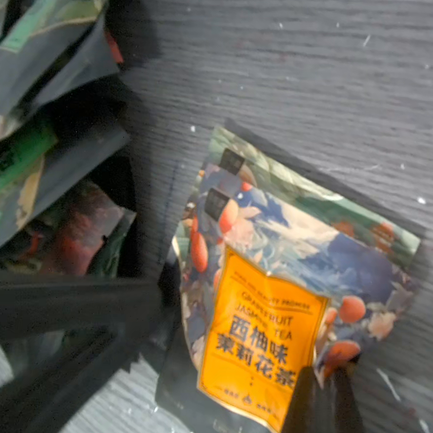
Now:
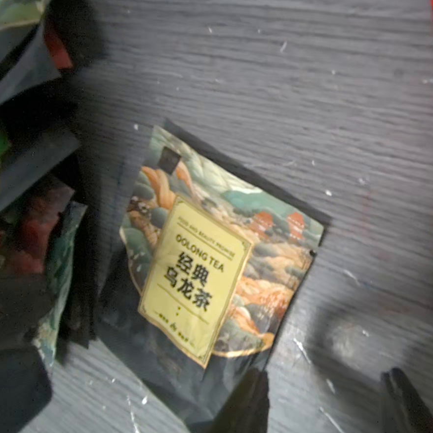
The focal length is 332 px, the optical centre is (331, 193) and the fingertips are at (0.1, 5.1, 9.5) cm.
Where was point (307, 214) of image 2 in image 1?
[398, 224]
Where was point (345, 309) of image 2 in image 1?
out of view
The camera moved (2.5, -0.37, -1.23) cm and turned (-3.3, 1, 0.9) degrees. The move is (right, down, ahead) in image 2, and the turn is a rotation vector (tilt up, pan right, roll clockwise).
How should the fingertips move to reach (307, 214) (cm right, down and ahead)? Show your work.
Match in image 1: (398, 224)
Lens distortion: small
Without the rotation = (398, 224) rotated by (3.3, -1, -0.9) degrees = (392, 204)
Disparity in x = 392 - 307 = 85 px
Pixels from centre = 392 - 331 = 61 px
Depth = (focal length × move right - pixels from centre × move ahead) / disparity = (332 × 2.5 - 61 × (-1.23)) / 85 = (830 - (-75.03)) / 85 = 905.03 / 85 = 10.6 cm
Right of the camera = (x - centre x) × depth / focal length = (307 - 331) × 10.6 / 332 = -0.8 cm
Down from the camera = (y - centre y) × depth / focal length = (214 - 193) × 10.6 / 332 = 0.7 cm
Offset = (right, down, depth) - fingertips = (-0.8, 0.7, 10.6) - (0.1, 5.1, 9.5) = (-0.9, -4.4, 1.1) cm
Would closing now pinch that exact spot? no
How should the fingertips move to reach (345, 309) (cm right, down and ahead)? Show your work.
Match in image 1: out of view, so can't triangulate
Depth by eye ≈ 10.5 cm
Right of the camera ≈ 0.4 cm
Down from the camera ≈ 3.4 cm
Offset = (right, down, depth) - fingertips = (0.4, 3.4, 10.5) - (0.1, 5.1, 9.5) = (0.3, -1.7, 1.0) cm
Would closing now pinch that exact spot? no
